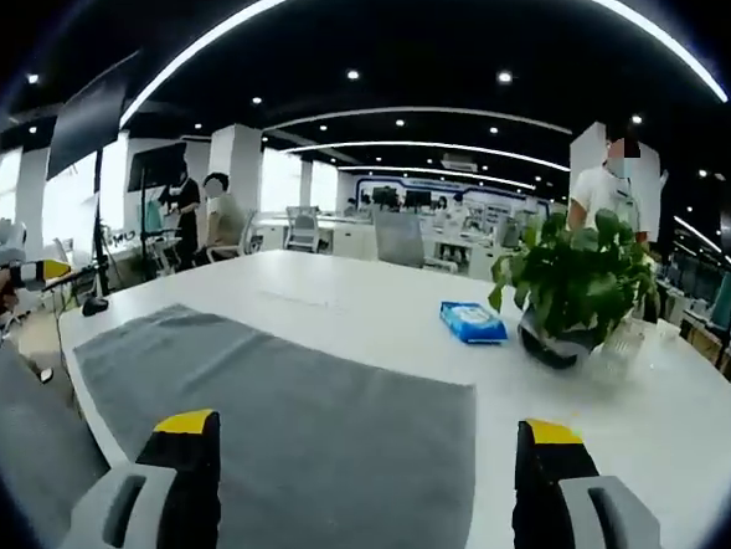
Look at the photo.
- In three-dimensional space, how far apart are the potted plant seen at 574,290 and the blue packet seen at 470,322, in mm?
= 236
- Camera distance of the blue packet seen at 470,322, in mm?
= 521
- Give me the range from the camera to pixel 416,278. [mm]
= 978
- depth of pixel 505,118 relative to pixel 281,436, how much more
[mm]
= 2901
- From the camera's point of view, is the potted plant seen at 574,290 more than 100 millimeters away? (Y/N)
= Y
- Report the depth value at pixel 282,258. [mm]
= 1160
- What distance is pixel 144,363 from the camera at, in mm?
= 303
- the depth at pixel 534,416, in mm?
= 275
